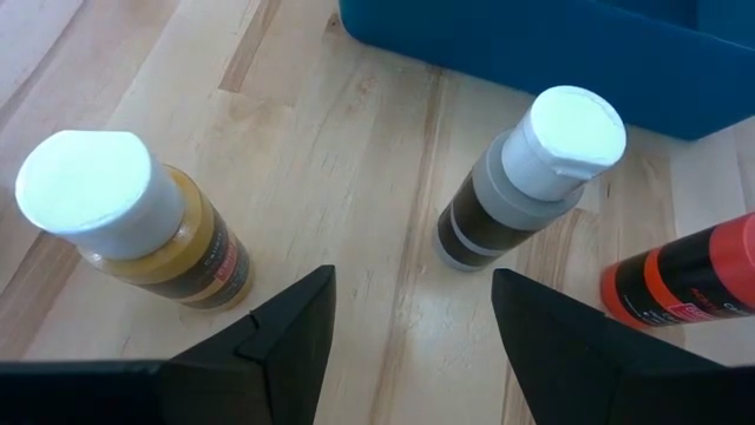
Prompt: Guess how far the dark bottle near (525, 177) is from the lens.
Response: 0.110m

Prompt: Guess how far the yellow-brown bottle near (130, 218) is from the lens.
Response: 0.082m

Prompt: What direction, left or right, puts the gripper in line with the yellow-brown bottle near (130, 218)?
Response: Left

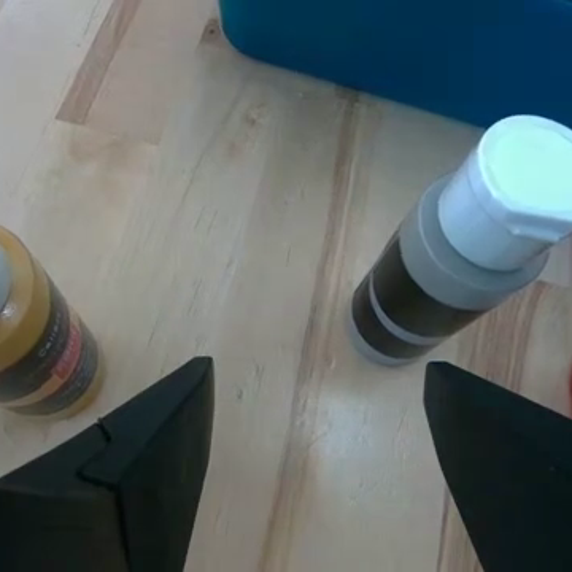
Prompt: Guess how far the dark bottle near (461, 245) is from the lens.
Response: 0.111m

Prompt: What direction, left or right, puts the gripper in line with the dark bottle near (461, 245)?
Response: Right

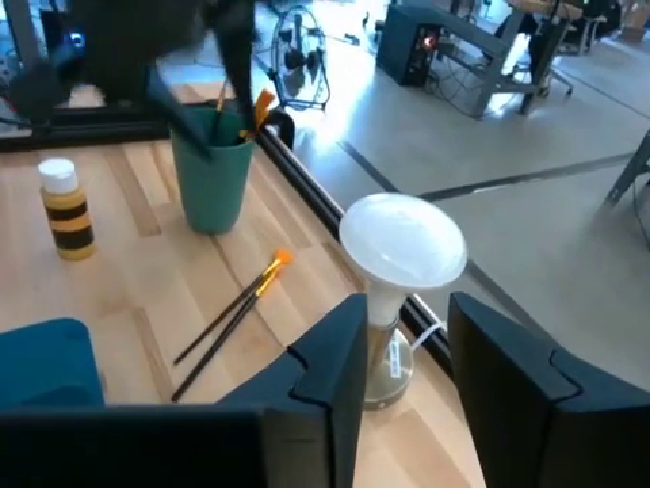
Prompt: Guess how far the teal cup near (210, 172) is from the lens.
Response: 0.451m

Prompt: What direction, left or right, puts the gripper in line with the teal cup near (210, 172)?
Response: Left

